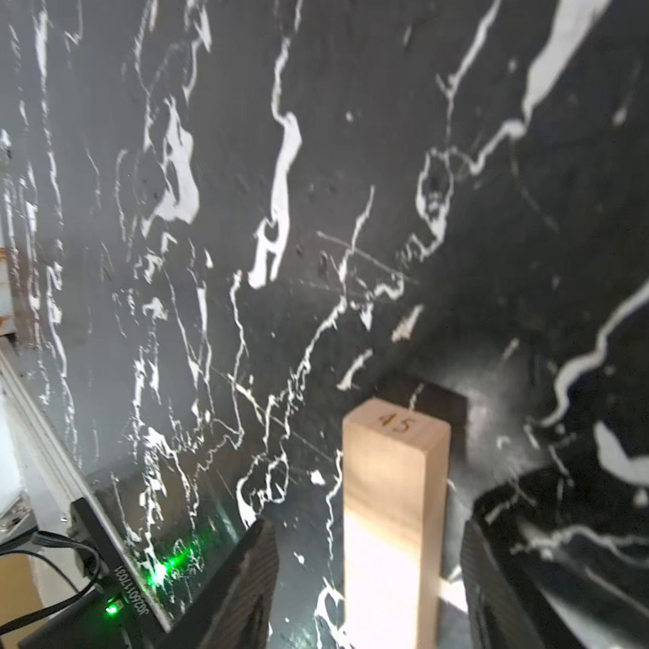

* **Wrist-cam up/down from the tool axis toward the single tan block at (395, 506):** up
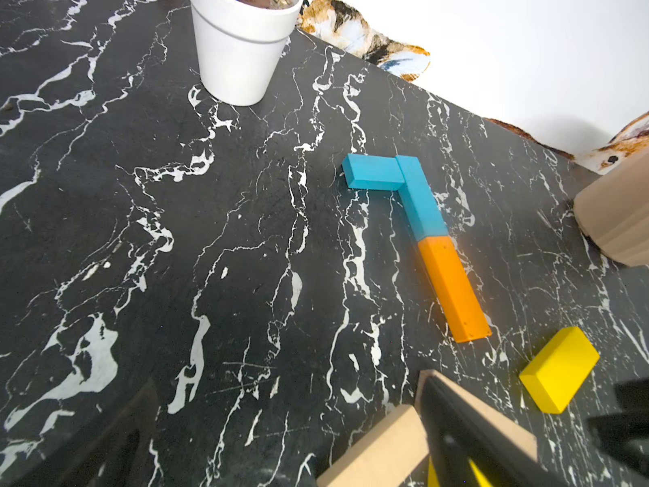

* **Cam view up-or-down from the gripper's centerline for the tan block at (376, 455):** down
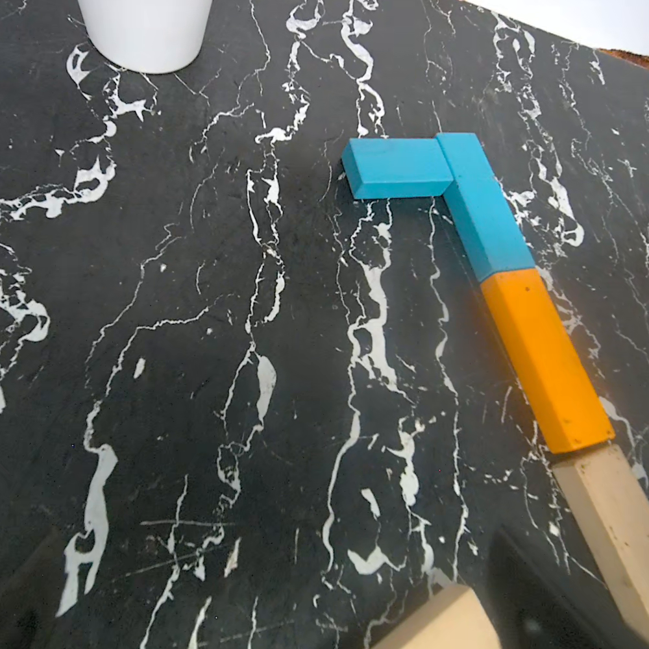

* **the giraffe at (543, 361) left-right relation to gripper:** right
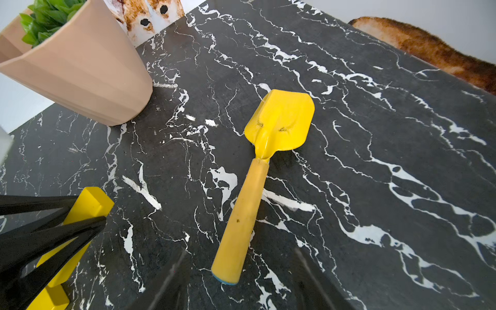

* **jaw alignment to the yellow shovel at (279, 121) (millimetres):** right by 38 / up by 39
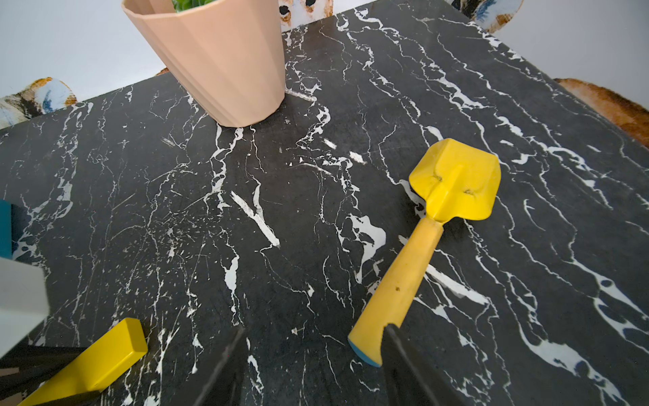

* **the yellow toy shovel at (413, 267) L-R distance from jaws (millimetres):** right by 67
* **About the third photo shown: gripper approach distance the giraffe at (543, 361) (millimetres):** 115
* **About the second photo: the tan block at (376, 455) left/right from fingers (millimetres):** right by 51
